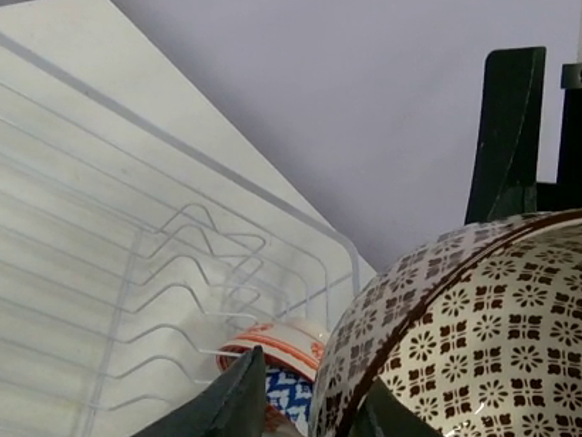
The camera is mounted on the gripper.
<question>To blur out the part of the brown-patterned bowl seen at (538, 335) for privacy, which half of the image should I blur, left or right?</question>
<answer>right</answer>
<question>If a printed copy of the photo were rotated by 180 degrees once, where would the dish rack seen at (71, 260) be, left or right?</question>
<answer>right</answer>
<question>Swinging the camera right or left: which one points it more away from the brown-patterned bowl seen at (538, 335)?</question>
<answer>left</answer>
